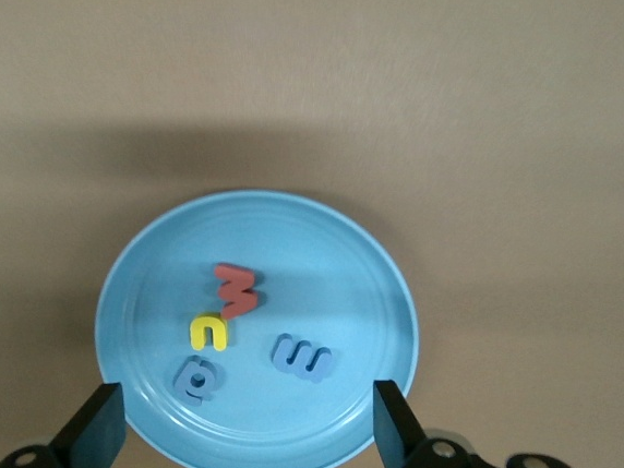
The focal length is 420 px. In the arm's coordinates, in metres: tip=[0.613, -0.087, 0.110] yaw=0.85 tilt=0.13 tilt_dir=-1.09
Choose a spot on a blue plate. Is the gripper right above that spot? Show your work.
Blue plate: at (266, 424)
Where the gripper would land: (266, 287)
Gap right in the image ≈ -0.001 m
Gap up in the image ≈ -0.098 m
Image right, in the arm's axes = (cos(yaw), sin(yaw)) = (cos(0.85), sin(0.85)) = (0.660, 0.751)
Image up, in the arm's axes = (-sin(yaw), cos(yaw)) = (-0.751, 0.660)
Move = gap right * image right + gap up * image up = -0.001 * (0.660, 0.751) + (-0.098) * (-0.751, 0.660) = (0.073, -0.065) m
New position = tip + move = (0.613, -0.087) + (0.073, -0.065) = (0.686, -0.152) m
Length of the move = sqrt(0.073^2 + (-0.065)^2) = 0.098 m
Lined up (within 0.02 m)? 0.098 >= 0.02, so no
